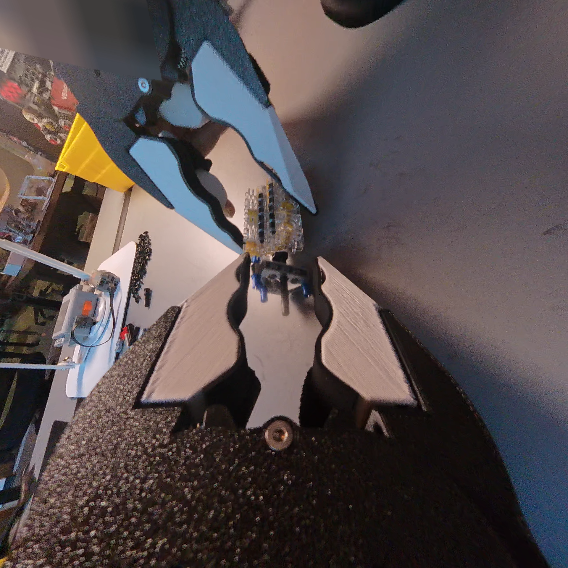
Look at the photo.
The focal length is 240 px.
(1) I need the actual distance from the spot at (x=14, y=335) to the spot at (x=546, y=189), not the on-screen one. Give it in m. Digits only.
Solution: 5.345
(2) What's the spatial distance between the spot at (x=284, y=22) and the spot at (x=12, y=360)? Give it in m. Digits only.
Solution: 3.473
(3) Along the camera's depth axis, how much farther is the spot at (x=204, y=169) than the spot at (x=546, y=189)? Give it in m. Digits only.
Solution: 0.080
(4) How far away does the spot at (x=12, y=360) sit from the point where this was shot? Give it in m. Digits only.
Solution: 2.302
(5) In this picture, how far from the camera is the spot at (x=303, y=135)? Give it in m. Digits only.
Solution: 0.214
